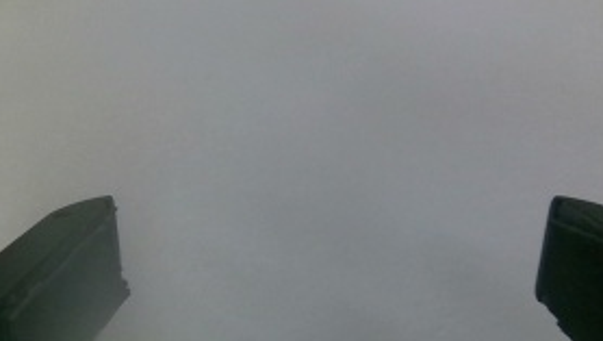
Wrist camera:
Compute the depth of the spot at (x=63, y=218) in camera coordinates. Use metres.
0.081 metres
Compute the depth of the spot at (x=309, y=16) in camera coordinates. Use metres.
0.314 metres
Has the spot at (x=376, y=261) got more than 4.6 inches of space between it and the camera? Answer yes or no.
Yes
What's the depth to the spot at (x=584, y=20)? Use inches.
12.1 inches
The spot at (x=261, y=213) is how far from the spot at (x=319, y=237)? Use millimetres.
26 millimetres
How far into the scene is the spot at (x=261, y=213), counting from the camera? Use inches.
7.4 inches
